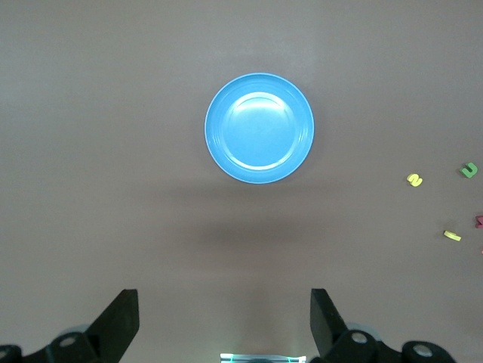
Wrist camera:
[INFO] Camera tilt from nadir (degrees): 12°
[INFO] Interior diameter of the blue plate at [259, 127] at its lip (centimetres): 18.4 centimeters
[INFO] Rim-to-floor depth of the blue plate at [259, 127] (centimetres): 1.8 centimeters
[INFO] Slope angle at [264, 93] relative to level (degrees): 9°
